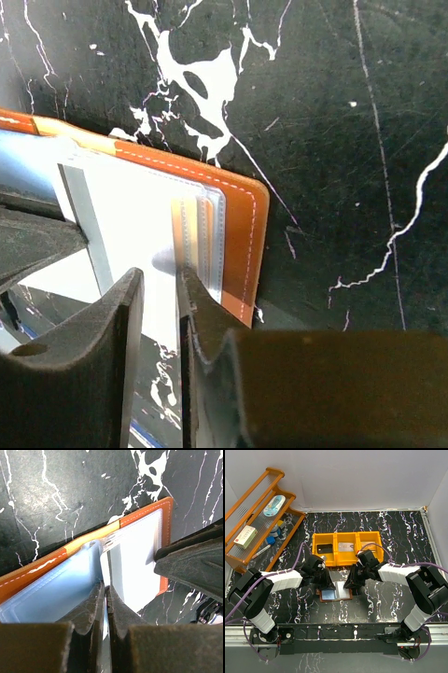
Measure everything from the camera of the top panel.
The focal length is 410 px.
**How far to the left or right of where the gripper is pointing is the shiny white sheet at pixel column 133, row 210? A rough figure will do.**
Maybe 1 cm left.

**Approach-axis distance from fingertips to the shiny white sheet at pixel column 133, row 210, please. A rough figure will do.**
About 2 cm, forward only.

